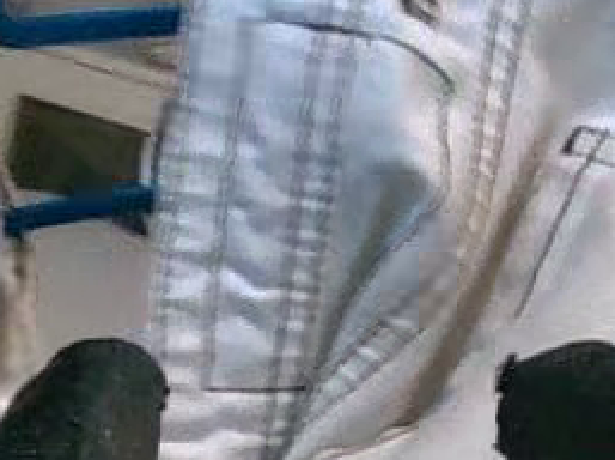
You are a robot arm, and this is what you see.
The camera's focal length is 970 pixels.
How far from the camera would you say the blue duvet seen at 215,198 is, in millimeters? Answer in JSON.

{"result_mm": null}

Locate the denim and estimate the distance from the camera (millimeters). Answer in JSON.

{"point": [455, 315], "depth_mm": 188}

